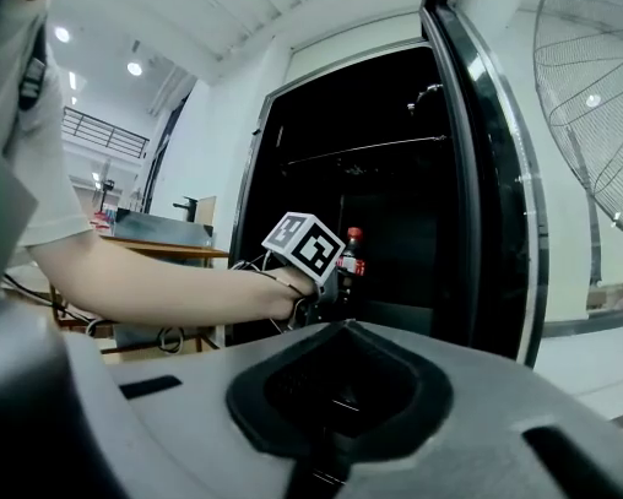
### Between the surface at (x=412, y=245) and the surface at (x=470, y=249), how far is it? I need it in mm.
362 mm

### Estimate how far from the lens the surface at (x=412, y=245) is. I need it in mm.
414 mm

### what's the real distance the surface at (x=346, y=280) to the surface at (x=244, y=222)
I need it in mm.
194 mm

